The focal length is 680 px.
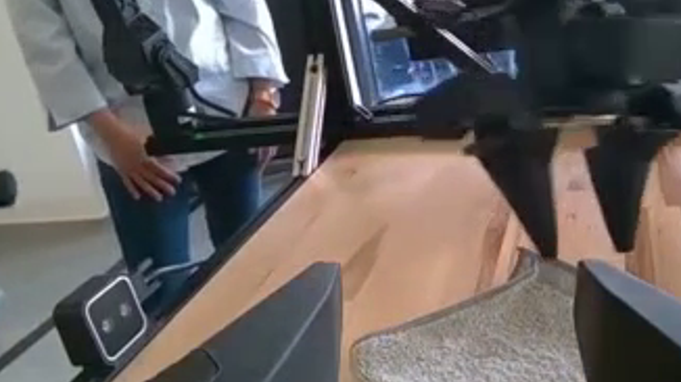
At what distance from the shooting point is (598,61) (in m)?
0.325

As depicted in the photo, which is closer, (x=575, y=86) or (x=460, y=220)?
(x=575, y=86)

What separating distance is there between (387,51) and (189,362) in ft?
2.654

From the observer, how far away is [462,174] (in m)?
0.650

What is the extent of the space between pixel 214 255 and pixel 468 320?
0.252 m

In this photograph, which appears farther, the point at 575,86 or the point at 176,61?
the point at 176,61

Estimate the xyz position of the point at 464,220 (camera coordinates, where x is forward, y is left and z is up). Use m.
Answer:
(0.555, -0.102, -0.024)

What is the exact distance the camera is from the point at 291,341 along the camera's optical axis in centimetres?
7.8

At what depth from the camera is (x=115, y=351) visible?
435mm

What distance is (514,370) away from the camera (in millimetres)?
354

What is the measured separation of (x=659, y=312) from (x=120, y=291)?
40.4 centimetres

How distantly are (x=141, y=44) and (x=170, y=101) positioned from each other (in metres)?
0.071

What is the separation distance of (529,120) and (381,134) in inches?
18.77

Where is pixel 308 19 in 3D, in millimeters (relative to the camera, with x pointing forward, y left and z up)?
(812, 36, 202)

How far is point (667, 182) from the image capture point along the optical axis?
1.770 ft

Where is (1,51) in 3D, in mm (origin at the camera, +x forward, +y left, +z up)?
(2319, 1099, 457)

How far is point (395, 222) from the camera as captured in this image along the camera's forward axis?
0.576m

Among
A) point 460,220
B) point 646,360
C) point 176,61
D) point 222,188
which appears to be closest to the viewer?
point 646,360

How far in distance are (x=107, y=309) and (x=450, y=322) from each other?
0.209 m

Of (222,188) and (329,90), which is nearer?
(329,90)

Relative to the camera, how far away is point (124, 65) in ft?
2.628

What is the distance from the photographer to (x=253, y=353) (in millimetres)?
75

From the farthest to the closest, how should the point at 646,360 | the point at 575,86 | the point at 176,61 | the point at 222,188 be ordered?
the point at 222,188
the point at 176,61
the point at 575,86
the point at 646,360
